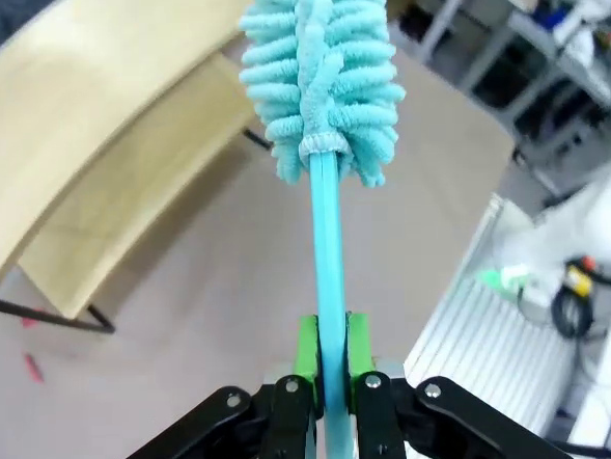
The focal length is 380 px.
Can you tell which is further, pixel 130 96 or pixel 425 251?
pixel 425 251

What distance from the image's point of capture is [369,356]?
4.61 inches

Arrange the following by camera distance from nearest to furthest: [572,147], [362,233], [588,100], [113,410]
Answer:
1. [113,410]
2. [362,233]
3. [588,100]
4. [572,147]

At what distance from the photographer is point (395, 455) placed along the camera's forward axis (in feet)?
0.246

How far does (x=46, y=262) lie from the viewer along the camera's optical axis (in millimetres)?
373

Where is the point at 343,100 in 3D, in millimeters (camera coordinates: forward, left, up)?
(129, -14, 46)

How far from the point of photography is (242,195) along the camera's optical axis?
613 mm

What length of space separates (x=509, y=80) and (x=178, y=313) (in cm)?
213.6

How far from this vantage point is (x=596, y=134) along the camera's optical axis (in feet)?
6.999

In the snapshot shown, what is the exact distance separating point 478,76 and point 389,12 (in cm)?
77.6

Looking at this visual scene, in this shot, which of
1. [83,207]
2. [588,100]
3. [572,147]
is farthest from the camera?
[572,147]

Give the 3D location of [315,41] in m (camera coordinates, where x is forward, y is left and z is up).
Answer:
(0.118, -0.003, 0.065)

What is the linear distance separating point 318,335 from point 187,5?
31.8 centimetres

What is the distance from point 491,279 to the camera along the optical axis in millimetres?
791

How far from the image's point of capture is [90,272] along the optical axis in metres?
0.381

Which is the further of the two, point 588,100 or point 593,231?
point 588,100

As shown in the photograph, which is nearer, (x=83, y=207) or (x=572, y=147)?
(x=83, y=207)

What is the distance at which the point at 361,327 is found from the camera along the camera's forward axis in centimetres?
13.2

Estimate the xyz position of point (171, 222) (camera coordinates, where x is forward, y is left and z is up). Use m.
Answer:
(0.579, 0.214, 0.011)

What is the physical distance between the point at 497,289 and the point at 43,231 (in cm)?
87.2

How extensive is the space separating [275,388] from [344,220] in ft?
1.752

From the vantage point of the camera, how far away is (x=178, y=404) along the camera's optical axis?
0.496 meters

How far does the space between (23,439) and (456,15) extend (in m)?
3.133
